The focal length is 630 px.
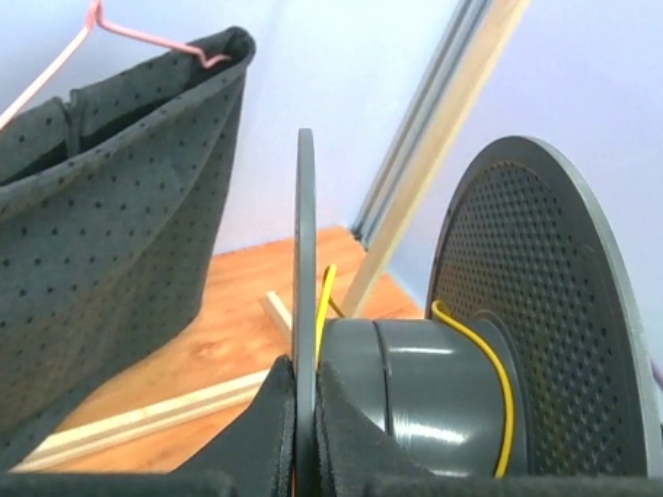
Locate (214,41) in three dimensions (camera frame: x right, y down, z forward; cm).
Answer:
(-8.8, -15.4, 47.9)

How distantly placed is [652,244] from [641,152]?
0.111 m

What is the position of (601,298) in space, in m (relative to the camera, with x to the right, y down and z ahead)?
(0.058, 0.011, 0.137)

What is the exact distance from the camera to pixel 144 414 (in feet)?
2.101

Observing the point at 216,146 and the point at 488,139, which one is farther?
the point at 488,139

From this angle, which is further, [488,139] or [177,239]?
[488,139]

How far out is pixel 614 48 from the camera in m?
0.767

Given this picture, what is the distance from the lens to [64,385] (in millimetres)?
574

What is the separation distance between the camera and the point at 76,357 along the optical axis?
1.827ft

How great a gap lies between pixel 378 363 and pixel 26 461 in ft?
1.762

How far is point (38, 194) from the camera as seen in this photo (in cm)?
33.6

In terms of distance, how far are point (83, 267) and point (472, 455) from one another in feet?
1.089

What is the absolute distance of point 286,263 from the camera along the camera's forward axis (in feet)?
3.186

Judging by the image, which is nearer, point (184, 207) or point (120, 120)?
point (120, 120)

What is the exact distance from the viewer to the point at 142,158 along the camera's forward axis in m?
0.463

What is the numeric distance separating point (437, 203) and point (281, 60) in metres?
0.364

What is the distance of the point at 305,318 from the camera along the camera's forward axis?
0.398 feet
